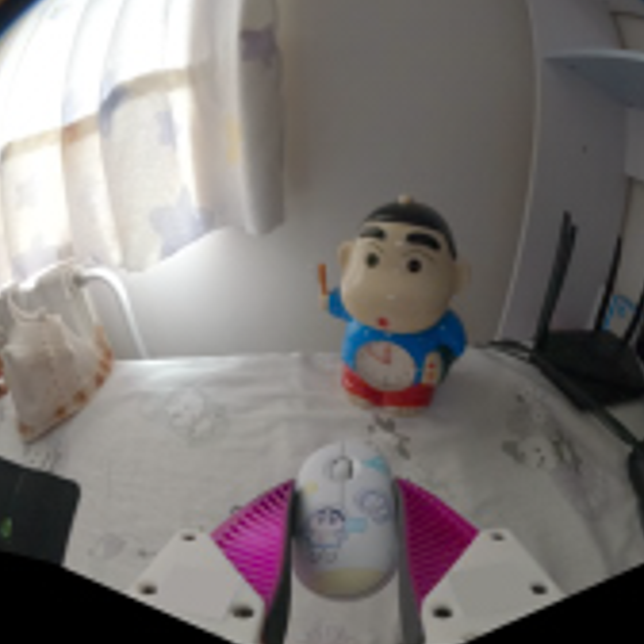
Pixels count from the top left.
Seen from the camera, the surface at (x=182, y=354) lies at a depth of 0.78 metres.
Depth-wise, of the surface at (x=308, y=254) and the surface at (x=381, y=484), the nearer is the surface at (x=381, y=484).
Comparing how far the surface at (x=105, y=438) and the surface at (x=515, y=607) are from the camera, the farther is the surface at (x=105, y=438).
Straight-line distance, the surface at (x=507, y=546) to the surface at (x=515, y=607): 0.03 metres.
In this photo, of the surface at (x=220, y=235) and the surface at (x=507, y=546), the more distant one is the surface at (x=220, y=235).
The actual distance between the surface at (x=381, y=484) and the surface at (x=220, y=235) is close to 0.61 metres.
